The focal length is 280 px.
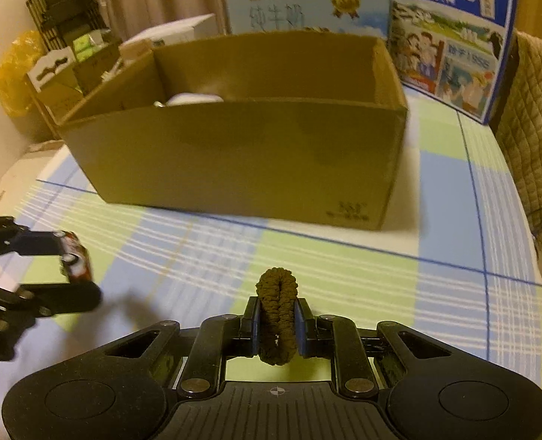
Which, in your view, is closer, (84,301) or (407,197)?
(84,301)

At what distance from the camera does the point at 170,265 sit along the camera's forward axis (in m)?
0.252

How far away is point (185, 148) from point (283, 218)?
11.1cm

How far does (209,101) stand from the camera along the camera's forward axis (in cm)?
17.8

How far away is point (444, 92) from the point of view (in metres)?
0.387

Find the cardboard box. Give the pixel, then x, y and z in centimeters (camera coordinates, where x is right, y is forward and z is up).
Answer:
(240, 154), at (-2.4, 21.3, 5.1)

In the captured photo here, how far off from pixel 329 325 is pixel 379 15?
467 mm

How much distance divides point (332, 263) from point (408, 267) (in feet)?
0.228

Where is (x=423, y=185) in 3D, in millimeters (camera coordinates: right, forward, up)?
(172, 283, 42)

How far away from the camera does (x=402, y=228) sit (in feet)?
0.820

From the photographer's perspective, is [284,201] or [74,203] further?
[74,203]

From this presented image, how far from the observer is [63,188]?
1.193 ft

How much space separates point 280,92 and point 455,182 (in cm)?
26.6

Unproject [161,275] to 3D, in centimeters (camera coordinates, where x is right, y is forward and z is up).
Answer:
(-10.3, 24.5, -5.1)

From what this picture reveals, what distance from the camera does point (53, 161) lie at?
0.430 meters

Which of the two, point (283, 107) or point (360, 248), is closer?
point (283, 107)

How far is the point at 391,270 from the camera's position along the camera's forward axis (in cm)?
22.3

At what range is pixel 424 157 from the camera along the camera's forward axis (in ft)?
1.028

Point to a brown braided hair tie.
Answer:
(276,317)
